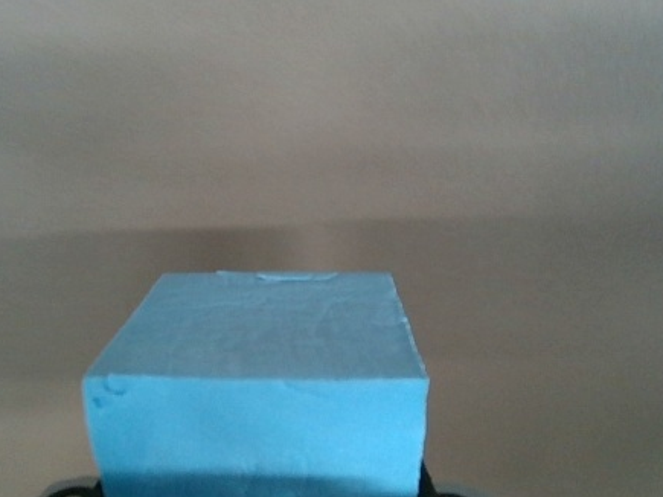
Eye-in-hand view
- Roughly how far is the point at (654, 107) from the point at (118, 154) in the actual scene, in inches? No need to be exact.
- I get 8 inches.
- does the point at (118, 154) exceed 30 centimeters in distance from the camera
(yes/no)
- No
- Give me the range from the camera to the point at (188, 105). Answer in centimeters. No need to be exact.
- 20 centimeters from the camera.
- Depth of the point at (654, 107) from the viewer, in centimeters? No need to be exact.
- Its depth is about 21 centimeters.
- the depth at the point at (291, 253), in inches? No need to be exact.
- 9 inches.
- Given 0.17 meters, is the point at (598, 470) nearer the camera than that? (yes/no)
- No
